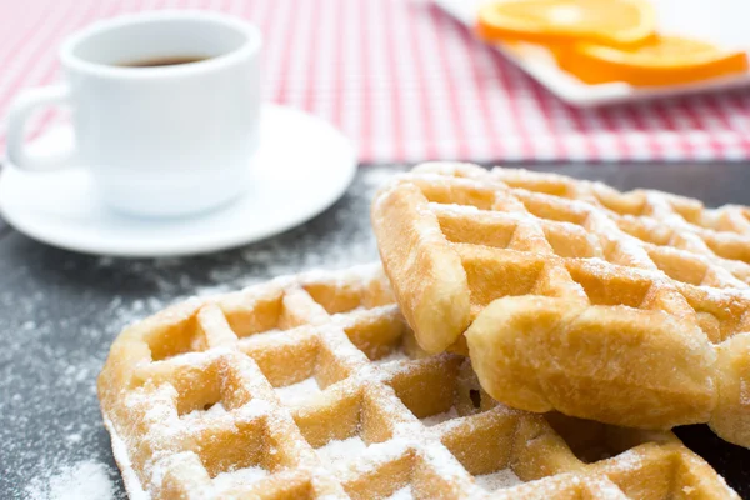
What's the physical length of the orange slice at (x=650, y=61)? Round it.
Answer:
7 cm.
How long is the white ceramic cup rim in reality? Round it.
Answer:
6 cm.
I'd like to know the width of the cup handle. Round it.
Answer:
2 cm.
